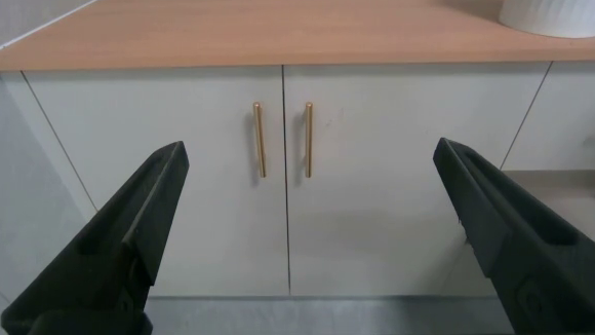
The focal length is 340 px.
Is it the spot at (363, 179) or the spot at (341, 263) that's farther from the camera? The spot at (341, 263) is the more distant one.
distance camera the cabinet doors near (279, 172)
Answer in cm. About 61.7 cm.
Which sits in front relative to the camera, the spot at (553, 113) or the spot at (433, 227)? Closer: the spot at (553, 113)
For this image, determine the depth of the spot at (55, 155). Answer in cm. 58.3 cm, roughly.
